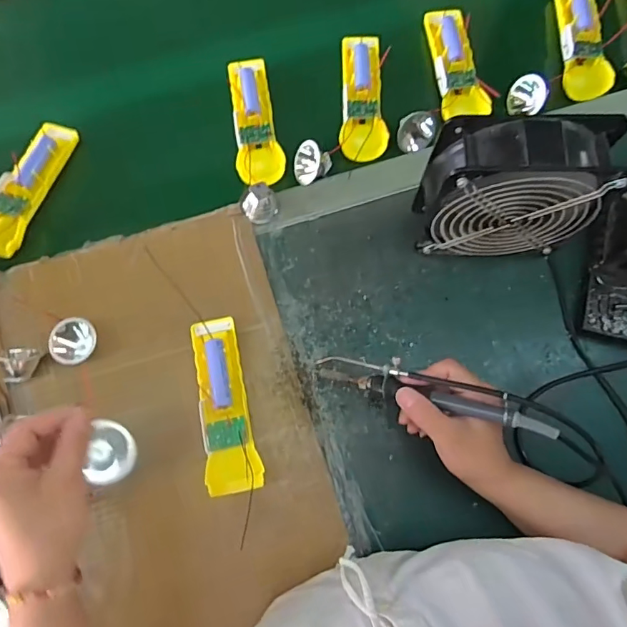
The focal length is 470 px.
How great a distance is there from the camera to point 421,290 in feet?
1.60

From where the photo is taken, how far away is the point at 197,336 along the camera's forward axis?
45.1 cm

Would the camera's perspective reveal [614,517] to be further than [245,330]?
No

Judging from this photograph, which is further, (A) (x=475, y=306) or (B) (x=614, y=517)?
(A) (x=475, y=306)

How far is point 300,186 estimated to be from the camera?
0.51m

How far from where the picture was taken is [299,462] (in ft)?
1.40

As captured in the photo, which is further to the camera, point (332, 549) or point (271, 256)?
point (271, 256)

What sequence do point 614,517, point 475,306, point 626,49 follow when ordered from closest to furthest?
point 614,517 < point 475,306 < point 626,49

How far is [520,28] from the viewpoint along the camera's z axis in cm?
81.6

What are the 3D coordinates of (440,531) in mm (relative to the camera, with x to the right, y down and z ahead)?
(111, 190, 404)

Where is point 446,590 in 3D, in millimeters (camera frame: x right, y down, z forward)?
(82, 170, 283)

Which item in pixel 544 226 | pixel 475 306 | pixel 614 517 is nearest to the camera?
pixel 614 517

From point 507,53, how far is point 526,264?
1.778 feet

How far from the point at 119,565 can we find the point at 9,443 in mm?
167

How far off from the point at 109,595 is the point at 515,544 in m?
0.32

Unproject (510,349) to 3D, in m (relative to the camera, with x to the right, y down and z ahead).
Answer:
(0.193, 0.036, 0.467)

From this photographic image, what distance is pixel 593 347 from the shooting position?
459mm

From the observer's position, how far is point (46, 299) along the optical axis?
1.536 feet

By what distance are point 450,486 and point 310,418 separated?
14.0cm

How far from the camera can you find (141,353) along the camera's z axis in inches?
18.35

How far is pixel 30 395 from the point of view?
1.437ft

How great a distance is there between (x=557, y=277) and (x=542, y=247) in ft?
0.13

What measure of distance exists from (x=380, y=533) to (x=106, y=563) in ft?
0.78
